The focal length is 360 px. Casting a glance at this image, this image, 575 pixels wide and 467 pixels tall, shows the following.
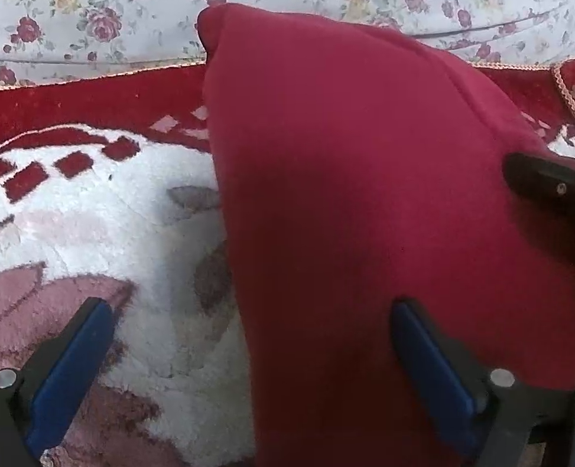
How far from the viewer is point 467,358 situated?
0.081m

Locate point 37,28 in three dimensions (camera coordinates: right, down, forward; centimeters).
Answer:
(-21.7, -17.6, 22.3)

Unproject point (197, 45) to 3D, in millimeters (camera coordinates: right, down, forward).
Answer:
(-77, -163, 279)

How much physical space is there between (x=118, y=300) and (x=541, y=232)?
0.189 metres

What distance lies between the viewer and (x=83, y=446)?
0.103 m

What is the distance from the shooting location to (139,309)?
14.1 centimetres

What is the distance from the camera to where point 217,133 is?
5.82 inches

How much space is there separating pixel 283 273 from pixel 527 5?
47.0cm

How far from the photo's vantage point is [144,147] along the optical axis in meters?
0.204

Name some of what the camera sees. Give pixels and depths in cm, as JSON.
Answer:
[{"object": "plush floral blanket", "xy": [163, 335], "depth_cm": 13.6}, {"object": "dark red garment", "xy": [352, 217], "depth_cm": 12.7}]

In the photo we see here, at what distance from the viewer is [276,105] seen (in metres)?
0.146

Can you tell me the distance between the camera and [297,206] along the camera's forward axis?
12.9 cm

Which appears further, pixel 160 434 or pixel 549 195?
pixel 549 195

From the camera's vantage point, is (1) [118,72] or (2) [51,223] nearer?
(2) [51,223]

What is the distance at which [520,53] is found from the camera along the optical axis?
0.354 m

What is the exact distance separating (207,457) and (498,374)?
9.9 centimetres

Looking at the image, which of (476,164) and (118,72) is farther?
(118,72)

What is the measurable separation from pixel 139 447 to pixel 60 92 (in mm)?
275
